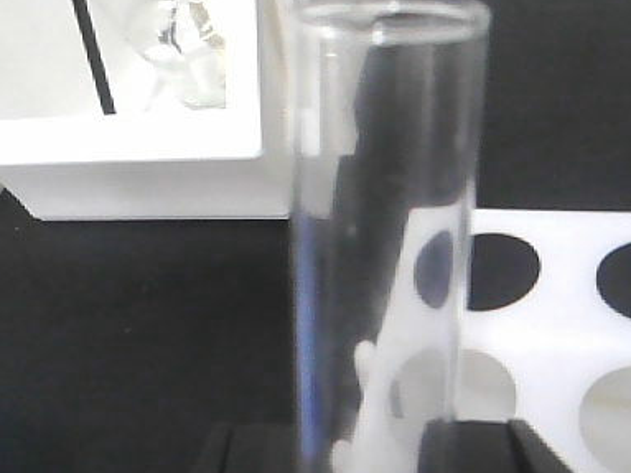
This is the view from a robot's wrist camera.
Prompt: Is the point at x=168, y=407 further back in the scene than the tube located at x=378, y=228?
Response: Yes

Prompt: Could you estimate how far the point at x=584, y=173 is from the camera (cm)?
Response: 30 centimeters

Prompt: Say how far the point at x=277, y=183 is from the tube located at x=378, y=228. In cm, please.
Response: 24 centimeters

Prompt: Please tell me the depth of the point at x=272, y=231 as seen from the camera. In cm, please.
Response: 33 centimeters

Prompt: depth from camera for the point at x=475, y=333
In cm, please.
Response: 26 centimeters

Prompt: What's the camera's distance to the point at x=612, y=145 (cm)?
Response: 31 centimeters

